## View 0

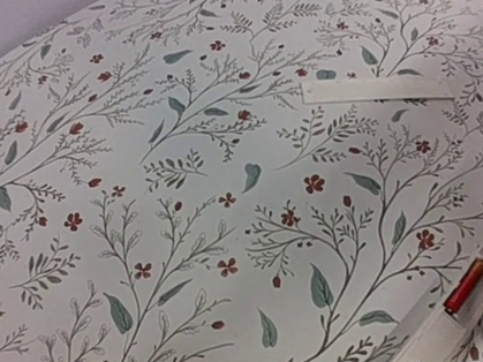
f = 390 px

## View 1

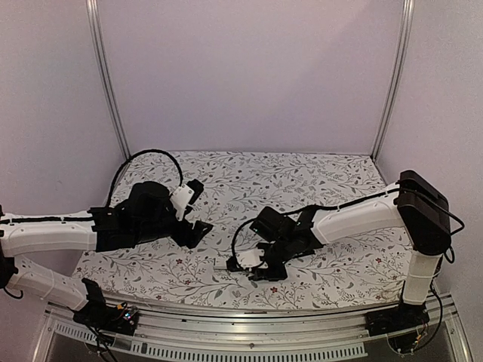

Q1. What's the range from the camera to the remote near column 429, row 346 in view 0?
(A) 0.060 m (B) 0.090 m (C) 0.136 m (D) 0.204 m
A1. D

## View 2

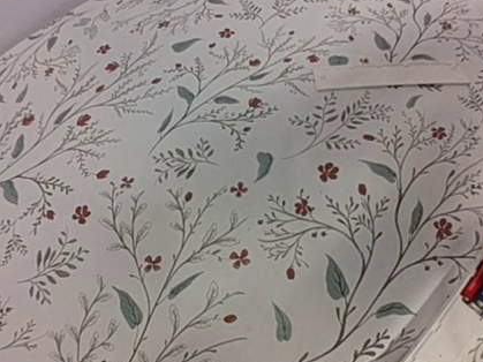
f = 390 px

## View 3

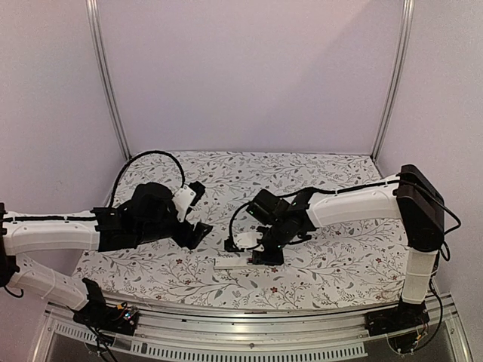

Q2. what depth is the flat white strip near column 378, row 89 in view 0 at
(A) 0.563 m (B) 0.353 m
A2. B

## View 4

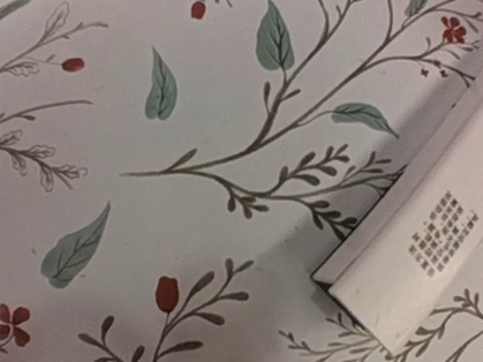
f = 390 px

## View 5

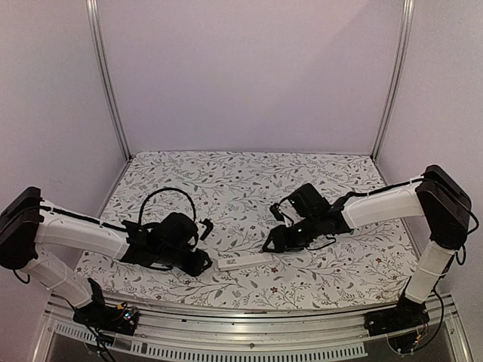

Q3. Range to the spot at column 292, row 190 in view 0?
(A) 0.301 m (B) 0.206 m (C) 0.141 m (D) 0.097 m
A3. A

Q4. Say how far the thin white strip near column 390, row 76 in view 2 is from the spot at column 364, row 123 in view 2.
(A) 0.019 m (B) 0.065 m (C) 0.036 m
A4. B

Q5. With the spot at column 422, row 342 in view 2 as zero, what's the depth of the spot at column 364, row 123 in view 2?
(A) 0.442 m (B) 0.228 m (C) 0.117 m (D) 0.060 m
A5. C

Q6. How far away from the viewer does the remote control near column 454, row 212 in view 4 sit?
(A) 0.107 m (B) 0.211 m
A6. A

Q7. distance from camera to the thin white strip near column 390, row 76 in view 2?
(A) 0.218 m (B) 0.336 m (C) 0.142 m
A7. B

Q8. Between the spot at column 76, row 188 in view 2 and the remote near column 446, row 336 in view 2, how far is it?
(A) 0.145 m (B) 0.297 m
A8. B

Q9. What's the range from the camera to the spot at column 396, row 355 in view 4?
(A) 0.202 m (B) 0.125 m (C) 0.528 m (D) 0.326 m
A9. B

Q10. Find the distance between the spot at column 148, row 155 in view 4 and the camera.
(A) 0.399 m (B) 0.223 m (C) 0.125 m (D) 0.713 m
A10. C

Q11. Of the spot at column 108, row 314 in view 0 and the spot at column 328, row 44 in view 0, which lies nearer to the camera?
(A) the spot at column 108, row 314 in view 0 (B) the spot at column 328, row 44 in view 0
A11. A

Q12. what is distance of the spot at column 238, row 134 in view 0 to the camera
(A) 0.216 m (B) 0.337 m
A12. B

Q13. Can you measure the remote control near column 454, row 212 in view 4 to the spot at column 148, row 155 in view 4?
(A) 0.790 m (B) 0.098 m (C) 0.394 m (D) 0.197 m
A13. B

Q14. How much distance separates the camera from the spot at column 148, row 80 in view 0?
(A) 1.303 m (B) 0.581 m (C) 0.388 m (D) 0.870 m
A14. C

